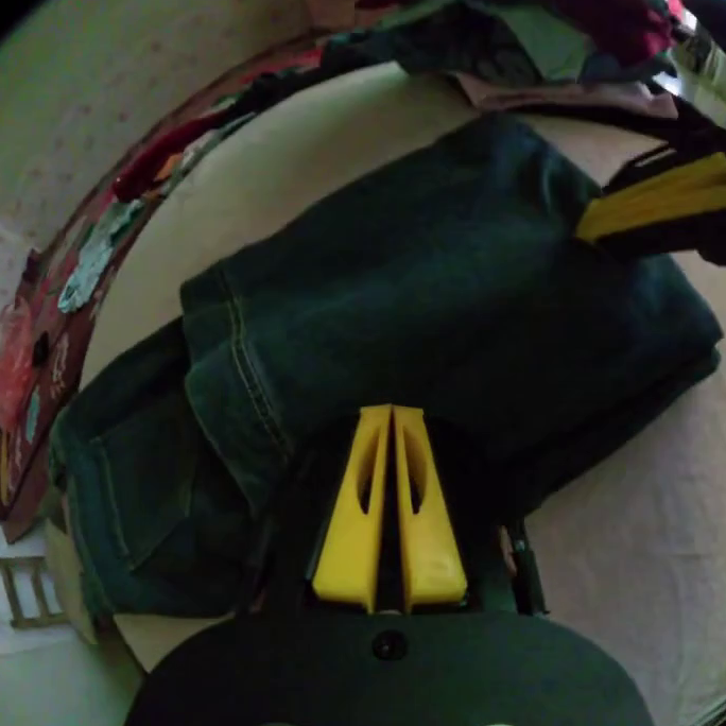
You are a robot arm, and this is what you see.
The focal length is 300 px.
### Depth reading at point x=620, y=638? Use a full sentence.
Along the camera's viewing axis, point x=620, y=638 is 4.0 in out.

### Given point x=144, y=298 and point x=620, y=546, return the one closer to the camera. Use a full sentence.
Of point x=144, y=298 and point x=620, y=546, nearest the camera position is point x=620, y=546.

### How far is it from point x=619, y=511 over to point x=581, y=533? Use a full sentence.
Measured point to point, point x=619, y=511 and point x=581, y=533 are 1.4 in apart.

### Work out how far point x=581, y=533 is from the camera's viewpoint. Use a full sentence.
In camera coordinates, point x=581, y=533 has a depth of 5.9 in.

